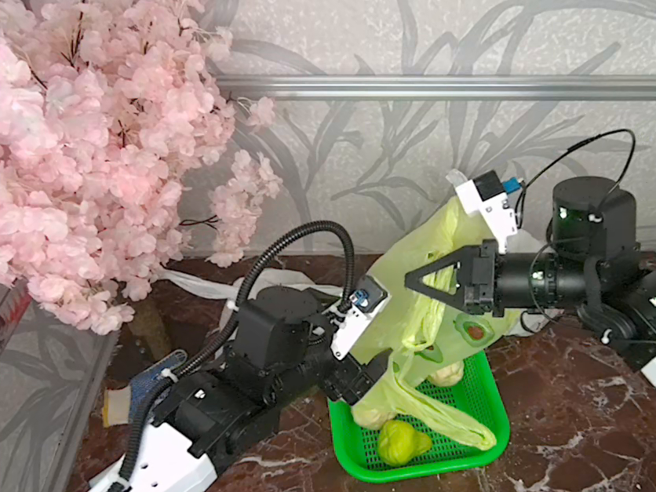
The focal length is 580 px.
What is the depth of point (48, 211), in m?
0.579
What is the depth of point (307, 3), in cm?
87.8
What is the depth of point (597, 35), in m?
0.923
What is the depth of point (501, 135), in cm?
106.1
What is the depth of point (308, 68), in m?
0.963
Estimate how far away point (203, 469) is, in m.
0.479
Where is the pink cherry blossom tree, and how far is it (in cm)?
(47, 140), 54.7 cm
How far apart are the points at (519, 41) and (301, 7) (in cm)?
34.9
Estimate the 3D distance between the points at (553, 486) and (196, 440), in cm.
63.3
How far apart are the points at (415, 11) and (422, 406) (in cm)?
60.1
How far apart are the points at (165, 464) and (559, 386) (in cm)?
75.1
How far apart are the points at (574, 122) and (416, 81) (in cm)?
30.4
